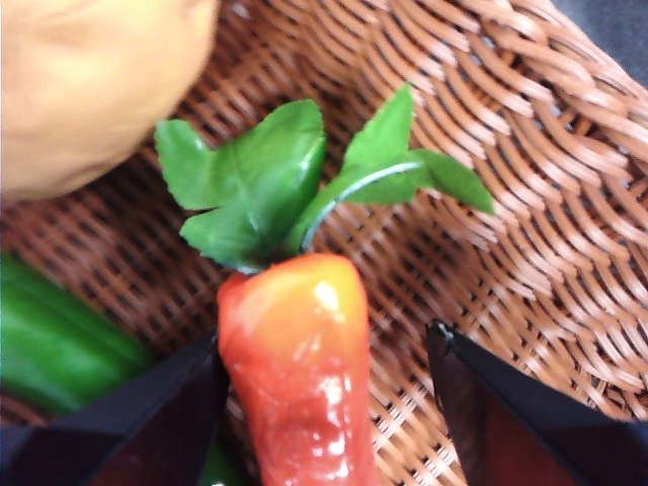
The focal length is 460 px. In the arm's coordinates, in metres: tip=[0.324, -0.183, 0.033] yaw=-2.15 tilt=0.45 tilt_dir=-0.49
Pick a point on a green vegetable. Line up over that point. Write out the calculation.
Green vegetable: at (60, 345)
Where the gripper would land: (333, 331)
Offset right in the image ≈ -0.067 m
Offset up in the image ≈ 0.000 m
Image right, in the arm's axes = (cos(yaw), sin(yaw)) = (cos(-2.15), sin(-2.15)) = (-0.547, -0.837)
Image up, in the arm's axes = (-sin(yaw), cos(yaw)) = (0.837, -0.547)
Move = offset right × image right + offset up × image up = -0.067 × (-0.547, -0.837) + 0.000 × (0.837, -0.547) = (0.037, 0.056) m
New position = tip + move = (0.324, -0.183) + (0.037, 0.056) = (0.361, -0.127) m
Distance to move = √(0.037² + 0.056²) = 0.067 m
Already lined up (within 0.02 m)? 0.067 ≥ 0.02, so no
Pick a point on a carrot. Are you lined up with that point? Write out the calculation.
Carrot: at (298, 374)
Where the gripper would land: (333, 331)
Offset right in the image ≈ -0.004 m
Offset up in the image ≈ -0.003 m
Image right, in the arm's axes = (cos(yaw), sin(yaw)) = (cos(-2.15), sin(-2.15)) = (-0.547, -0.837)
Image up, in the arm's axes = (-sin(yaw), cos(yaw)) = (0.837, -0.547)
Move = offset right × image right + offset up × image up = -0.004 × (-0.547, -0.837) + (-0.003) × (0.837, -0.547) = (0.000, 0.005) m
New position = tip + move = (0.324, -0.183) + (0.000, 0.005) = (0.324, -0.178) m
Distance to move = √(0.000² + 0.005²) = 0.005 m
Lined up (within 0.02 m)? 0.005 < 0.02, so yes
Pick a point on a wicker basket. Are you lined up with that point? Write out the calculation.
Wicker basket: at (525, 183)
Where the gripper would land: (333, 331)
Offset right in the image ≈ 0.053 m
Offset up in the image ≈ 0.042 m
Image right, in the arm's axes = (cos(yaw), sin(yaw)) = (cos(-2.15), sin(-2.15)) = (-0.547, -0.837)
Image up, in the arm's axes = (-sin(yaw), cos(yaw)) = (0.837, -0.547)
Move = offset right × image right + offset up × image up = 0.053 × (-0.547, -0.837) + 0.042 × (0.837, -0.547) = (0.006, -0.067) m
New position = tip + move = (0.324, -0.183) + (0.006, -0.067) = (0.330, -0.250) m
Distance to move = √(0.006² + (-0.067)²) = 0.067 m
Lined up (within 0.02 m)? 0.067 ≥ 0.02, so no
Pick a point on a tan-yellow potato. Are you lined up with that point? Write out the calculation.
Tan-yellow potato: at (91, 81)
Where the gripper would land: (333, 331)
Offset right in the image ≈ -0.049 m
Offset up in the image ≈ 0.059 m
Image right, in the arm's axes = (cos(yaw), sin(yaw)) = (cos(-2.15), sin(-2.15)) = (-0.547, -0.837)
Image up, in the arm's axes = (-sin(yaw), cos(yaw)) = (0.837, -0.547)
Move = offset right × image right + offset up × image up = -0.049 × (-0.547, -0.837) + 0.059 × (0.837, -0.547) = (0.076, 0.009) m
New position = tip + move = (0.324, -0.183) + (0.076, 0.009) = (0.400, -0.174) m
Distance to move = √(0.076² + 0.009²) = 0.077 m
Lined up (within 0.02 m)? 0.077 ≥ 0.02, so no
